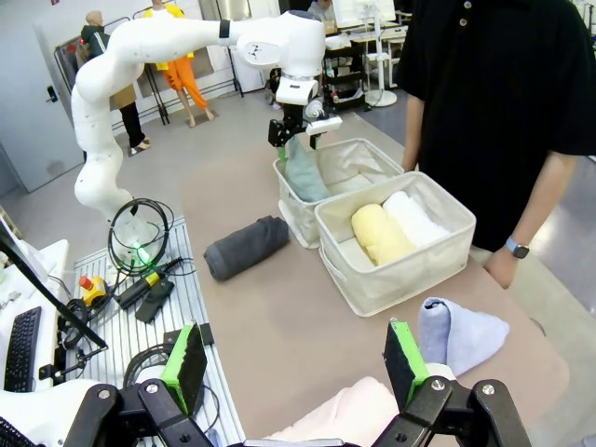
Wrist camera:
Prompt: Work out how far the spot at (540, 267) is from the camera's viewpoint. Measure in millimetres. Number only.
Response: 1631

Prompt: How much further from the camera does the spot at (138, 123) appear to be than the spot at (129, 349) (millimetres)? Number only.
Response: 2386

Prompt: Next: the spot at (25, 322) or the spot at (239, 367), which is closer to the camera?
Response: spot at (239, 367)

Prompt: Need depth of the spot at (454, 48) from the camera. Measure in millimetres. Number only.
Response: 554

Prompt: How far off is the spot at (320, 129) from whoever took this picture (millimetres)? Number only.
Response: 667

